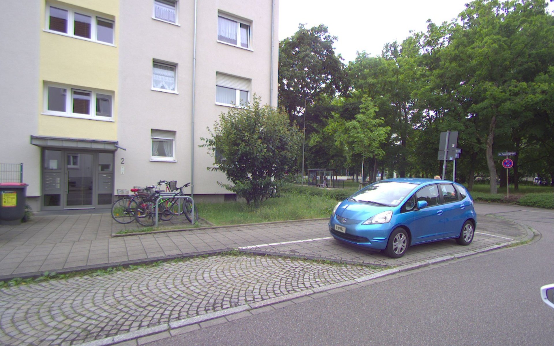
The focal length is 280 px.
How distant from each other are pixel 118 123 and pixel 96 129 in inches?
29.7

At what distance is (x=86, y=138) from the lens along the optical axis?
942 cm

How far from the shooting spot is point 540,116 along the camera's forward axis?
23213 millimetres

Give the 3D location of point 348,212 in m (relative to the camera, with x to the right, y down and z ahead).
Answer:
(1.44, 0.76, 5.92)

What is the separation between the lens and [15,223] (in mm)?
7253

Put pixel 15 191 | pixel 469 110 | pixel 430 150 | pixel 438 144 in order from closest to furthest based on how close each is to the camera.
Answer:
pixel 15 191
pixel 438 144
pixel 469 110
pixel 430 150

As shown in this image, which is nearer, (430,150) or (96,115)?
(96,115)

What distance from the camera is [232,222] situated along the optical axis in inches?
313

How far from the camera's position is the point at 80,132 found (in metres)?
10.2

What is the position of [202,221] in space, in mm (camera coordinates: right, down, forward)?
(-2198, 1283, 8132)

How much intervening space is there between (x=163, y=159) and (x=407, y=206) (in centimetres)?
948

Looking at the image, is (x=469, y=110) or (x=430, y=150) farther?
(x=430, y=150)

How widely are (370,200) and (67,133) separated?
1041 cm

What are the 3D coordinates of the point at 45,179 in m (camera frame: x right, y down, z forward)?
(-8.22, 0.16, 10.00)

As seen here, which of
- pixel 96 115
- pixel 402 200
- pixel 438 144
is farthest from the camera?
pixel 96 115

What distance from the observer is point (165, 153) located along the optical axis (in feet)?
39.9

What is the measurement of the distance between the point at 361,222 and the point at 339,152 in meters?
41.9

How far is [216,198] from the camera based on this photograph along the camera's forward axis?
13023 mm

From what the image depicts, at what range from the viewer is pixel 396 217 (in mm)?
5522

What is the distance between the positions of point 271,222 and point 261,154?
2572 millimetres

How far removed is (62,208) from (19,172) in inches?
104

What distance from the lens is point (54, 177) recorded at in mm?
10133

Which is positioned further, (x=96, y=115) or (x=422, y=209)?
(x=96, y=115)
